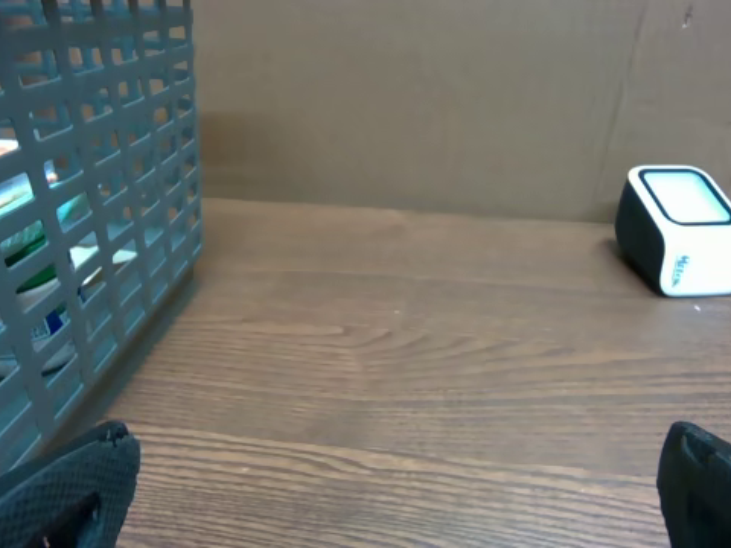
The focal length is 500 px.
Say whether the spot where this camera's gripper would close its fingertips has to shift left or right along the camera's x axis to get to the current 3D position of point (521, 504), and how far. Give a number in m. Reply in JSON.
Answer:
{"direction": "right", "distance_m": 0.082}

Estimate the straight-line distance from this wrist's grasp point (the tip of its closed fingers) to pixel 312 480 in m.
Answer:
0.208

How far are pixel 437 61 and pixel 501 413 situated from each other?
15.52 inches

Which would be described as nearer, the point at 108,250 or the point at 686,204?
the point at 108,250

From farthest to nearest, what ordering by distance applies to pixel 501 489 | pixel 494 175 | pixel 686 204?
pixel 494 175 → pixel 686 204 → pixel 501 489

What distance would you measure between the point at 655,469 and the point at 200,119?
645 mm

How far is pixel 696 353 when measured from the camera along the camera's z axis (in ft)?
1.235

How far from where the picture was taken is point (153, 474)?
0.288 metres

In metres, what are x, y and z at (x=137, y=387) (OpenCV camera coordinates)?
(-0.157, 0.079, 0.349)

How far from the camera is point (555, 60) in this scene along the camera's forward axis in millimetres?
520

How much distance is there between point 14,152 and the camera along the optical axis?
0.211m

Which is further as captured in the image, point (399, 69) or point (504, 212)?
point (504, 212)

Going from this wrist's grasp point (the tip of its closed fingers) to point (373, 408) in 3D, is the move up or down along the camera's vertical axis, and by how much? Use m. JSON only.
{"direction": "down", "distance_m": 0.056}

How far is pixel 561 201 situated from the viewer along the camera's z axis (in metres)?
0.592

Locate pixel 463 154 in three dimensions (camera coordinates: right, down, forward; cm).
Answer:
(11.8, -14.3, 58.8)

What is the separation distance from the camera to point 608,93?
1.724ft

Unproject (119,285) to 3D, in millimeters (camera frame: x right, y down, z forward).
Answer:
(-148, 7, 306)

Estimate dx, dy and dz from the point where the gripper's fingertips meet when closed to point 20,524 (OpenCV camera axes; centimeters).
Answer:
(-4.9, -0.1, -2.8)

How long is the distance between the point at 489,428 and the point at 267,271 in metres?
0.268

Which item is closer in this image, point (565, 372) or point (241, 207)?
point (565, 372)

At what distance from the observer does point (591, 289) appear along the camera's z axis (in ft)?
1.501

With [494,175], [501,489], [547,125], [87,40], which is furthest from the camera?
[494,175]

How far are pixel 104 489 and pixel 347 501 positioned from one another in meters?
0.209

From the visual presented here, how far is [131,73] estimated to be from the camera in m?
0.295

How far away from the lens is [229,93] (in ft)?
1.991

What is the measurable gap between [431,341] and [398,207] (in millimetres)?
276

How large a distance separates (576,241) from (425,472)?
0.365m
